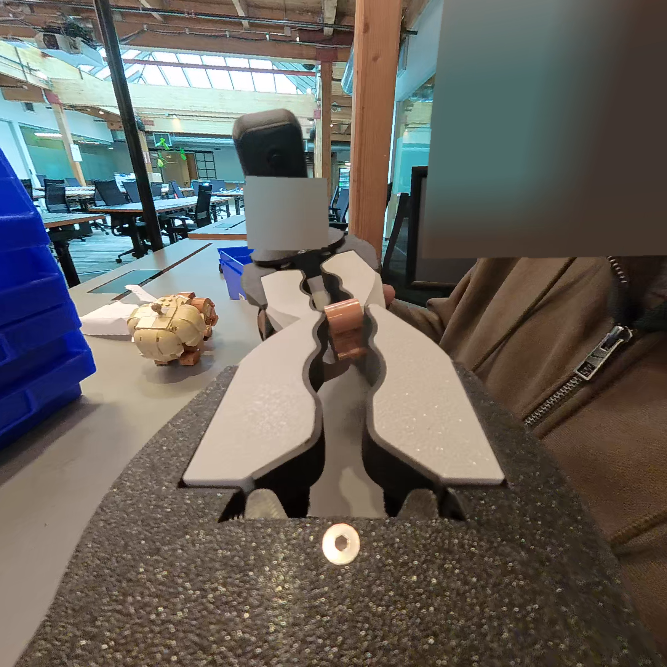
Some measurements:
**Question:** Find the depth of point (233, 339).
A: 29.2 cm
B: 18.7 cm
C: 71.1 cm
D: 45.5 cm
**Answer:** D

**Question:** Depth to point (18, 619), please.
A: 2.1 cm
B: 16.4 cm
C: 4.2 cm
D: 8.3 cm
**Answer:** B

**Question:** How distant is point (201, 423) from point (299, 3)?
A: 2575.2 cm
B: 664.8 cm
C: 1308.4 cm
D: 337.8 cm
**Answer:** B

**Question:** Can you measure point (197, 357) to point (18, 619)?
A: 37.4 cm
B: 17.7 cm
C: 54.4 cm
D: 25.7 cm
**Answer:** D

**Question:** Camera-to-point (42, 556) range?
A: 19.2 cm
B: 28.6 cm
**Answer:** A

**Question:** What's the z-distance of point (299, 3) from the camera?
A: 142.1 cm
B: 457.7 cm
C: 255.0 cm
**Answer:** B

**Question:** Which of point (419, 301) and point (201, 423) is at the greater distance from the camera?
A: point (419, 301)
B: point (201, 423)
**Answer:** A

